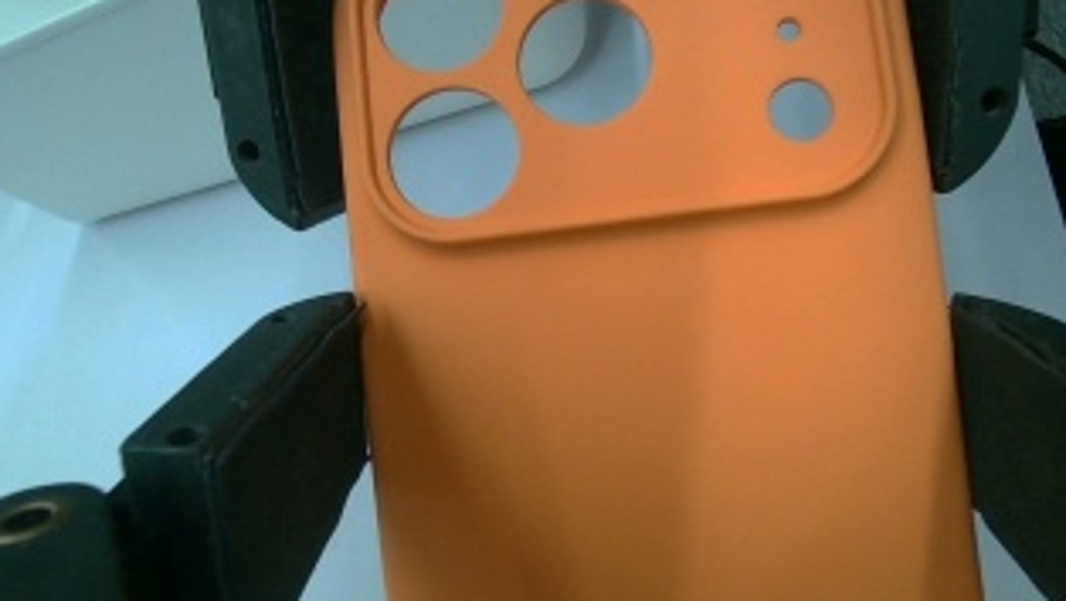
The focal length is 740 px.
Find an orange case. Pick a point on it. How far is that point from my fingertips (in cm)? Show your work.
Where the fingertips would meet: pixel (633, 341), depth: about 11.4 cm
Orange case: pixel (673, 497), depth: about 8.4 cm
Ahead = object depth - fingertip depth = 8.4 - 11.4 = -3.0 cm
Right of the fingertips: about 0.2 cm
Down from the fingertips: about 1.6 cm
Distance = sqrt(ahead^2 + right^2 + down^2) = sqrt((-3.0)^2 + 0.2^2 + 1.6^2) = 3.4 cm
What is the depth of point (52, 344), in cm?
31.9
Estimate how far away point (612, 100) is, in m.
0.249
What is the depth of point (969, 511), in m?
0.082
